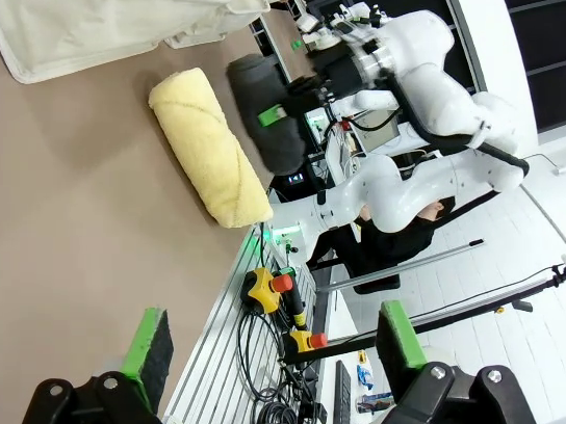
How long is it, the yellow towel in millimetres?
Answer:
I'd say 211 mm.
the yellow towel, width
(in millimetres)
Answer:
Close to 77 mm.
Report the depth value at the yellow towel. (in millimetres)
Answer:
Somewhere near 429 mm.
